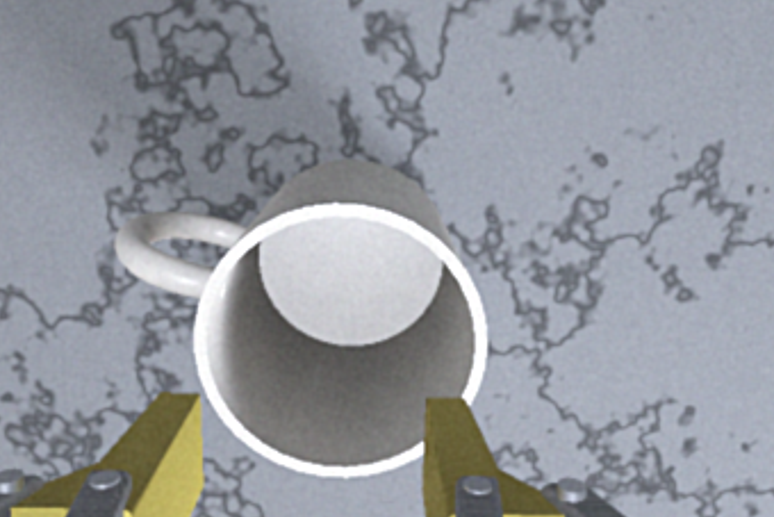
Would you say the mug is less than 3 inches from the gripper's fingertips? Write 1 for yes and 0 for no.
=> 0
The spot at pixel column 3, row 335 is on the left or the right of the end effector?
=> left
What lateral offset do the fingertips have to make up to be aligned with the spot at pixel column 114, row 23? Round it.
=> left 3 inches
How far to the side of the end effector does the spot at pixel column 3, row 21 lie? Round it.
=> left 5 inches
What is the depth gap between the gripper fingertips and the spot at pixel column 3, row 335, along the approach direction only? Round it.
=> ~6 inches
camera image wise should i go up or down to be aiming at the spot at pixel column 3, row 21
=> up
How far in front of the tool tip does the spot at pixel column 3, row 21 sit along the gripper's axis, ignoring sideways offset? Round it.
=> ~5 inches
